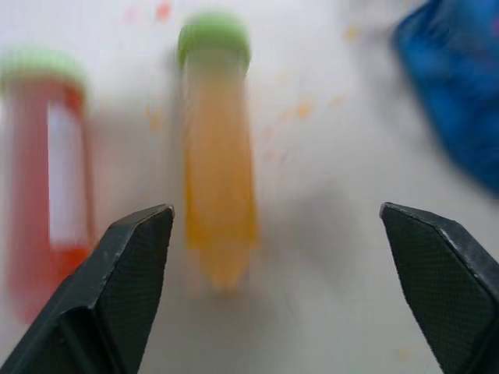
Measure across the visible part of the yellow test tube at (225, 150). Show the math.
True span ≈ 3.1 cm
Edges: (183, 152), (251, 150)
Span in pixels = √((251 − 183)² + (152 − 150)²) = 68 px
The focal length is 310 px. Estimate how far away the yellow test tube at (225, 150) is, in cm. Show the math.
Depth = focal length × true span / span in pixels = 310 × 3.1 / 68 = 14.1 cm
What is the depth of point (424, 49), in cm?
15.5
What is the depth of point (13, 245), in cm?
12.0
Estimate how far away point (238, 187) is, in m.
0.133
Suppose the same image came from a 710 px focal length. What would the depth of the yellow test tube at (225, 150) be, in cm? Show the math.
Depth = focal length × true span / span in pixels = 710 × 3.1 / 68 = 32.4 cm
